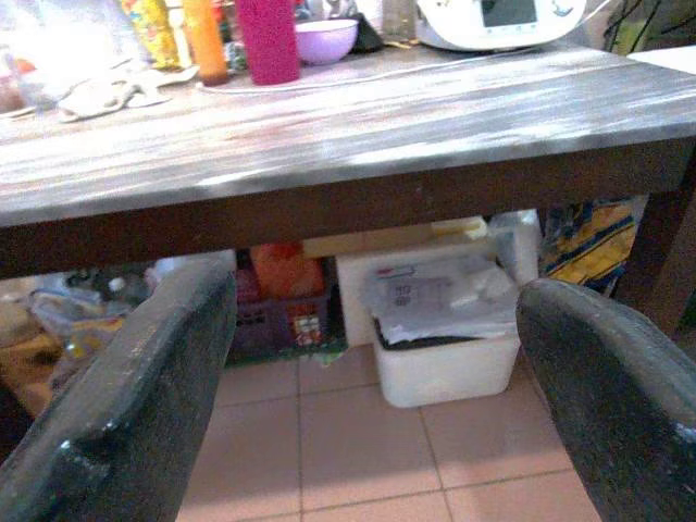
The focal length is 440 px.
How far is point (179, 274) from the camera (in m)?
0.085
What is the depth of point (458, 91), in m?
0.576
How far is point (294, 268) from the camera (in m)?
1.052
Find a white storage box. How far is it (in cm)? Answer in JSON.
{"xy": [470, 369], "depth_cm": 94.2}
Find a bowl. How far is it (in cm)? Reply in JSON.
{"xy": [324, 40], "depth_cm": 77.8}
